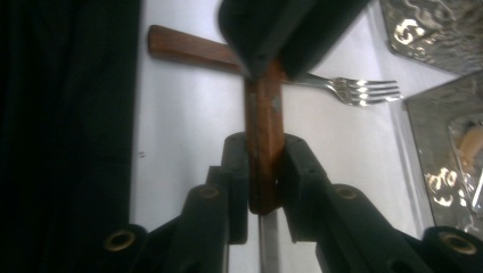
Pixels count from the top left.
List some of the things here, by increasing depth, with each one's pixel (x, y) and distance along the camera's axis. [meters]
1. silver metal tray: [439, 117]; 0.217 m
2. silver metal tray: [444, 34]; 0.237 m

